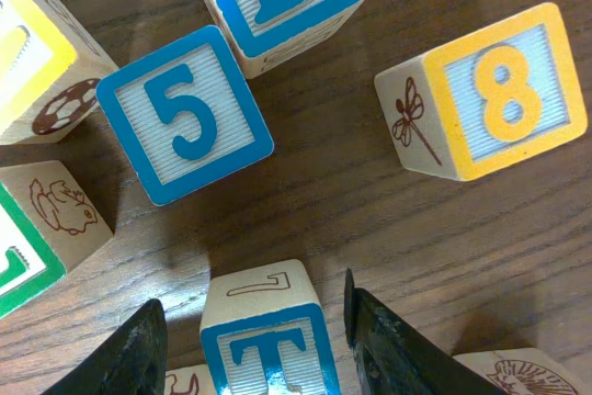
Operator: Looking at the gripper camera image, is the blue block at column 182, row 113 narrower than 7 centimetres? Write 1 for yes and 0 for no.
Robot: 1
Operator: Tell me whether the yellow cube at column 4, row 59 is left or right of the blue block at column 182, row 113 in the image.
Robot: left
